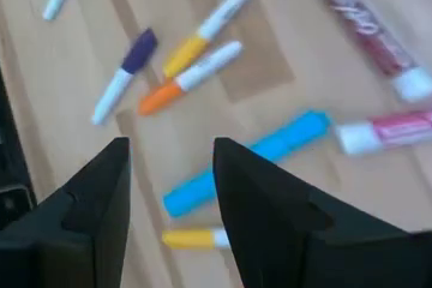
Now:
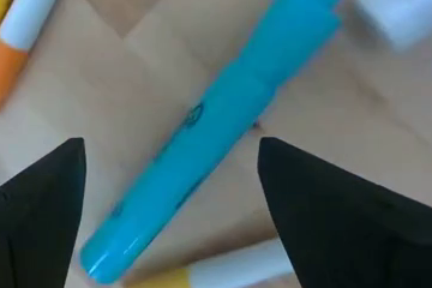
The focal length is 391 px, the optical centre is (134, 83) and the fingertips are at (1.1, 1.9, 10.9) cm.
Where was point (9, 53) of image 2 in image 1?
[176, 90]
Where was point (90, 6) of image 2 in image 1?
[221, 84]
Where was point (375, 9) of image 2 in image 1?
[342, 135]
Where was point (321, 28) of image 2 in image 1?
[317, 132]
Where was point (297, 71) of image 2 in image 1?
[301, 146]
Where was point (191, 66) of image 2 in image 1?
[255, 129]
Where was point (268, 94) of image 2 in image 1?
[287, 152]
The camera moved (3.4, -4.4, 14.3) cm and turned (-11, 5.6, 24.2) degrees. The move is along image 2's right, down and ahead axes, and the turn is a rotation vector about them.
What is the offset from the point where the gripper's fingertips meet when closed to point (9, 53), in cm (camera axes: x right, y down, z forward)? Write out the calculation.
Match in image 1: (176, 90)
Lens distortion: small
Without the rotation = (176, 90) rotated by (11, -5.6, -24.2) degrees = (122, 6)
Parallax in x = 122 - 9 = 113 px
Pixels from centre = 122 - 134 = -12 px
Depth = (focal length × move right - pixels from centre × move ahead) / parallax = (391 × 3.4 - (-12) × 14.3) / 113 = (1329.4 - (-171.6)) / 113 = 1501 / 113 = 13.3 cm
Right of the camera = (x - centre x) × depth / focal length = (9 - 134) × 13.3 / 391 = -4.3 cm
Down from the camera = (y - centre y) × depth / focal length = (53 - 83) × 13.3 / 391 = -1.0 cm
Offset = (right, down, depth) - fingertips = (-4.3, -1.0, 13.3) - (1.1, 1.9, 10.9) = (-5.4, -2.9, 2.4) cm
Between the fingers? no
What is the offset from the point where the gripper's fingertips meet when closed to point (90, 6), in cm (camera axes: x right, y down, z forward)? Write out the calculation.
Match in image 1: (221, 84)
Lens distortion: small
Without the rotation = (221, 84) rotated by (11, -5.6, -24.2) degrees = (161, -18)
Parallax in x = 161 - 90 = 71 px
Pixels from centre = 161 - 134 = 27 px
Depth = (focal length × move right - pixels from centre × move ahead) / parallax = (391 × 3.4 - 27 × 14.3) / 71 = (1329.4 - 386.1) / 71 = 943.3 / 71 = 13.3 cm
Right of the camera = (x - centre x) × depth / focal length = (90 - 134) × 13.3 / 391 = -1.5 cm
Down from the camera = (y - centre y) × depth / focal length = (6 - 83) × 13.3 / 391 = -2.6 cm
Offset = (right, down, depth) - fingertips = (-1.5, -2.6, 13.3) - (1.1, 1.9, 10.9) = (-2.6, -4.5, 2.4) cm
Between the fingers? no
